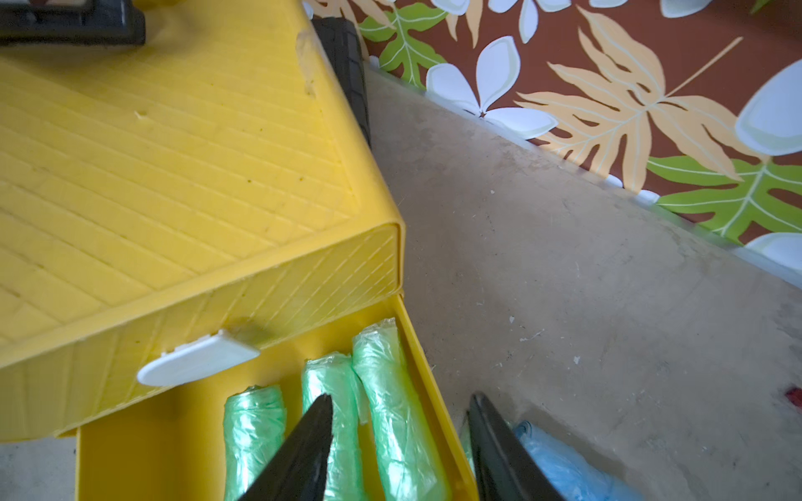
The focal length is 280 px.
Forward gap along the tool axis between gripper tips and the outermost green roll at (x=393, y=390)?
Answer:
Approximately 6.1 centimetres.
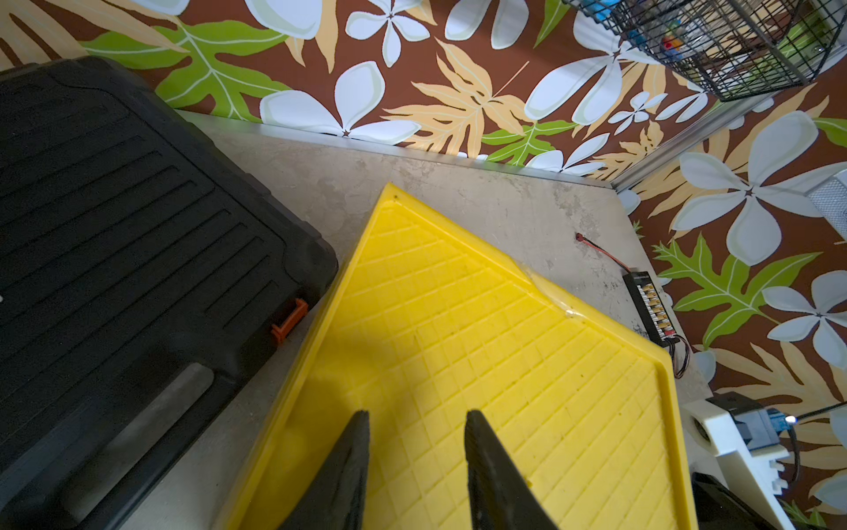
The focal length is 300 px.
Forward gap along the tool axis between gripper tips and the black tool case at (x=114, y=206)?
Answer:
Approximately 14.5 centimetres.
